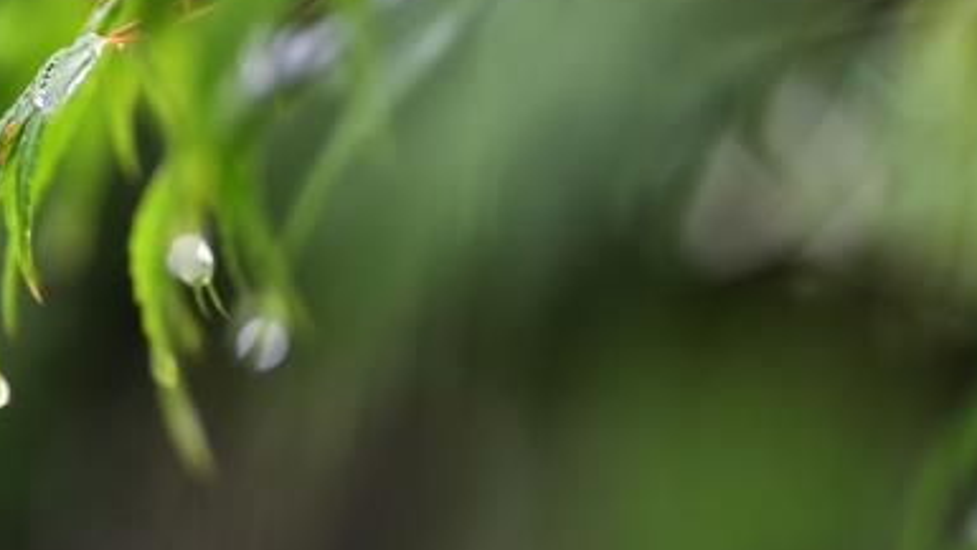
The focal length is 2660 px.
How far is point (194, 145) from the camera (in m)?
0.314
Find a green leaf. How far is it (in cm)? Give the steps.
Location: (161, 315)
Endpoints: (150, 178), (194, 472)
Size in the image = sqrt((194 - 150)**2 + (472 - 178)**2) = 297 px
Real size ~ 3.4 cm
Distance = focal length * real size / size in the image = 2660 * 3.4 / 297 = 30.5 cm
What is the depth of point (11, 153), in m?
0.273
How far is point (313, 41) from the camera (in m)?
0.345
